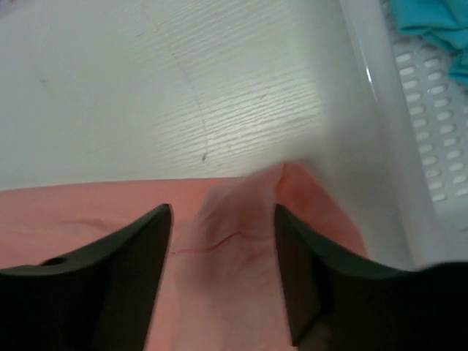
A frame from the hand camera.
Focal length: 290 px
how far in front of the tool tip is the shirt located at <234, 256>, along the approach
Give it in m. Number only. Answer: 0.019
How much do the fingers need to go left or right to get in line with the shirt located at <234, 256>? Give it in m. Number only. Use signs: + is left. Answer: -0.006
